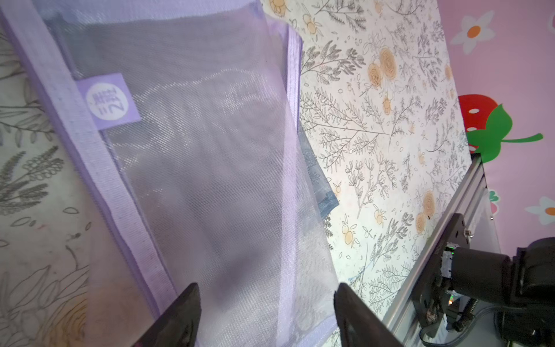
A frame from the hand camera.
In the pointing direction, the distance still to close between the jaws and the purple pouch @ (195, 151) is 0.052 meters.
In the wrist view, the vertical jog that puts the tool tip in line with the purple pouch @ (195, 151) is 0.049 meters up.
The side-to-side move that centers the gripper on the purple pouch @ (195, 151) is 0.046 meters left.
